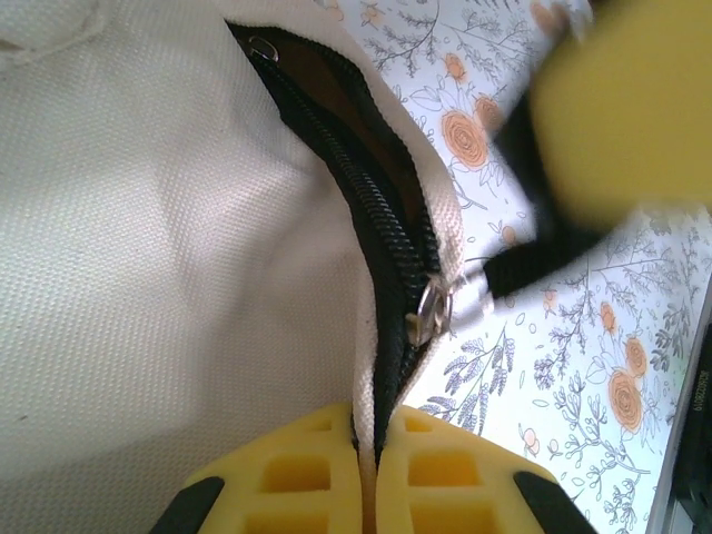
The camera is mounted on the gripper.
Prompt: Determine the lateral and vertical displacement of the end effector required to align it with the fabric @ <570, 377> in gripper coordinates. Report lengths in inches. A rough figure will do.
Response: 5 in to the right, 4 in down

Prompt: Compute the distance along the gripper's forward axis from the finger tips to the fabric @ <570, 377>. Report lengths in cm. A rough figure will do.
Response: 13 cm

